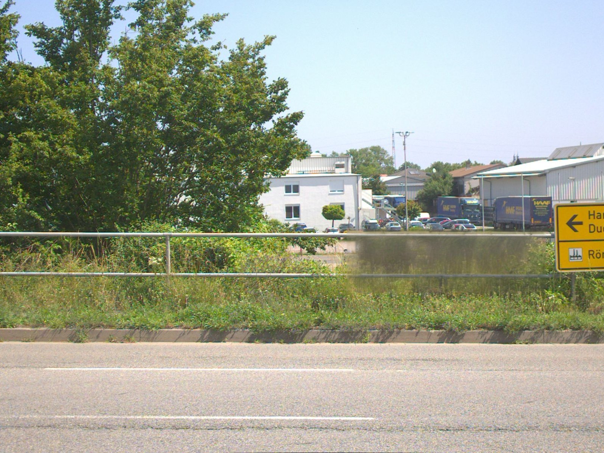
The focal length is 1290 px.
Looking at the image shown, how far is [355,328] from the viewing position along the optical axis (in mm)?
16028

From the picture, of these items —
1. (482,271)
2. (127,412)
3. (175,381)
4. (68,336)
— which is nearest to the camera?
(127,412)

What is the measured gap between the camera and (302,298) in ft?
62.8

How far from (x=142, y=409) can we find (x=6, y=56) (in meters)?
14.3

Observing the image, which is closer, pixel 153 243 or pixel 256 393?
pixel 256 393

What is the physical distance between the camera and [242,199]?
74.6 feet

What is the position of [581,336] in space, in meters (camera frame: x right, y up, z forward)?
(3.45, -1.35, 15.93)

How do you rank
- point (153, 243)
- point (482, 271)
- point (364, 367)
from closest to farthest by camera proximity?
point (364, 367)
point (482, 271)
point (153, 243)

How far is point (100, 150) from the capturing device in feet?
71.3

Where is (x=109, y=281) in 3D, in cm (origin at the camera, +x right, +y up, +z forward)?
(-289, -82, 1945)

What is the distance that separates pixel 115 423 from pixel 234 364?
4.00 meters

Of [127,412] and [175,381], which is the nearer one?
[127,412]

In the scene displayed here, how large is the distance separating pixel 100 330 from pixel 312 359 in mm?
3460

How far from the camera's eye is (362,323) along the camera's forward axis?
16.1 metres

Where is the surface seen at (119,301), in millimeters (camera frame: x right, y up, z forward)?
(-2334, -952, 16623)

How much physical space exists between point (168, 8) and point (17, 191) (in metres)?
4.62

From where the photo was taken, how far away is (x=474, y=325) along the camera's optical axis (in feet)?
52.7

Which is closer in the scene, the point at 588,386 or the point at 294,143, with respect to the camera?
the point at 588,386

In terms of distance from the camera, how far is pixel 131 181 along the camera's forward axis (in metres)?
21.2

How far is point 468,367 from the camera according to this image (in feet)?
42.7

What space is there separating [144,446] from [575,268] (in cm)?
1175

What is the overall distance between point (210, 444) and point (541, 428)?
2.36m

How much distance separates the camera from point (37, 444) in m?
8.31
